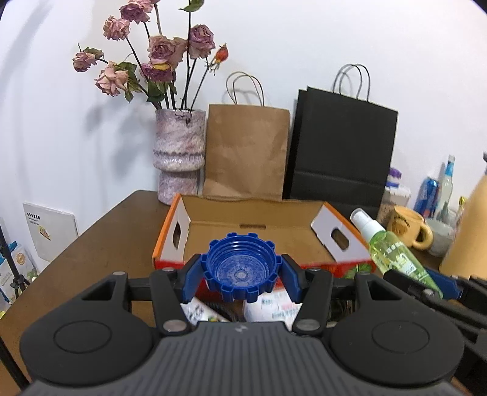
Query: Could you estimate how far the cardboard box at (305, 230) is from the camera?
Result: 51.2cm
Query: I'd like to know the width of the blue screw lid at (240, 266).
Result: 4.8cm
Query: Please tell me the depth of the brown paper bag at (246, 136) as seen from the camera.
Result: 53.9cm
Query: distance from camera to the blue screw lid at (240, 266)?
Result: 14.9cm
